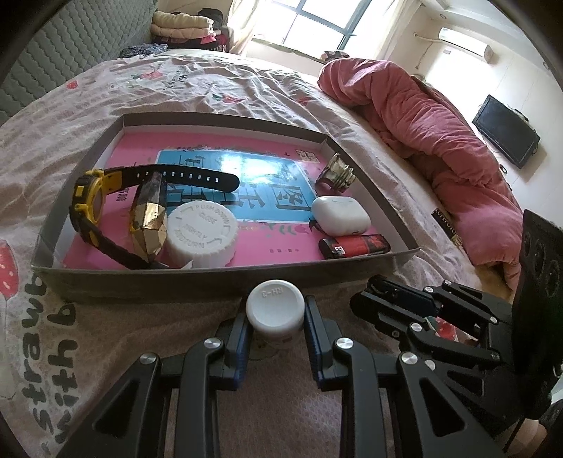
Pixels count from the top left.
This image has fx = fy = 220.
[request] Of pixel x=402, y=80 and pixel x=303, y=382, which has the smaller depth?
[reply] pixel x=303, y=382
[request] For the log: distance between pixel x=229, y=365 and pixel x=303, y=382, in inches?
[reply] 2.8
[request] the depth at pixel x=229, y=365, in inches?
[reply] 2.8
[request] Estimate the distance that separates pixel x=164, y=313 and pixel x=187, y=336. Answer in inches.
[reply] 0.8
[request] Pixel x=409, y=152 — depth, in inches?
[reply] 22.9
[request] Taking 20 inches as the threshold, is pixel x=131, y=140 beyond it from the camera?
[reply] No.
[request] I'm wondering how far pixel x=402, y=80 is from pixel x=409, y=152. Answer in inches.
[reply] 12.1
